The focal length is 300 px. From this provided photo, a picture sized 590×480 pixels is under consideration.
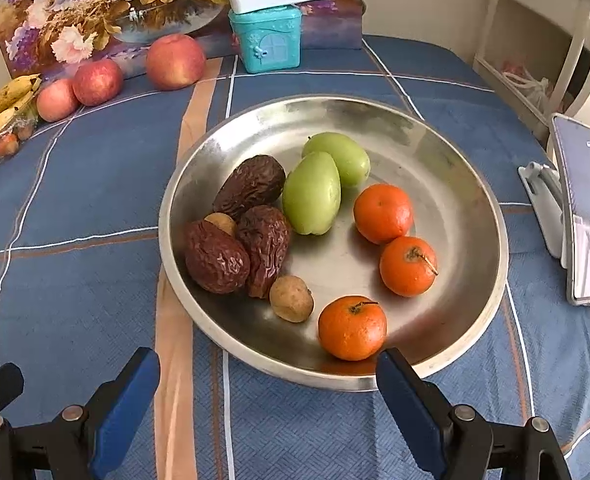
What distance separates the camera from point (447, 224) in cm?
20.5

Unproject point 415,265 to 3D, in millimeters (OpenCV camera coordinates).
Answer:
(68, 13, 159)

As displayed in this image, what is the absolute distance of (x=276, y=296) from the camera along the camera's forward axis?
16.0 centimetres

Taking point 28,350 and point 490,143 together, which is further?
point 490,143

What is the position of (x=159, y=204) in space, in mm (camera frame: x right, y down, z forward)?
(-107, -30, 220)

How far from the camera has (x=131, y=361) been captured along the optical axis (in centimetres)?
8.4

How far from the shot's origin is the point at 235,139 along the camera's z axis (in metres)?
0.23

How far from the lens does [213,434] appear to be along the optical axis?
133 millimetres

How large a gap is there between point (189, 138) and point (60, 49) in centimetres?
34.2

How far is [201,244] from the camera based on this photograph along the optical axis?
0.502 feet

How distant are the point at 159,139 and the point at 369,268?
8.84 inches

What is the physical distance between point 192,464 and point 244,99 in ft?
1.03

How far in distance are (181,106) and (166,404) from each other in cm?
28.8

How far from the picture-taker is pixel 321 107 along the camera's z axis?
24.5 cm

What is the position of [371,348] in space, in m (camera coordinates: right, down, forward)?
(0.039, 0.053, 0.138)

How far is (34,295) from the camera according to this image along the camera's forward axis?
0.580 feet

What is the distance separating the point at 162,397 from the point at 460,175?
0.26 m

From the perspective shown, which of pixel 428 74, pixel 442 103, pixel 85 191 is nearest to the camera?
pixel 85 191

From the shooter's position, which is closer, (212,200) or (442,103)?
(212,200)

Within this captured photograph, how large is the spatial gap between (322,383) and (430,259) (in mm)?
93

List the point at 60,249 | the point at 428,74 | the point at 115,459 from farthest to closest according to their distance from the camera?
the point at 428,74 → the point at 60,249 → the point at 115,459

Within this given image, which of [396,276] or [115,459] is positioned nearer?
[115,459]

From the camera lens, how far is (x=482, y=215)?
184 millimetres
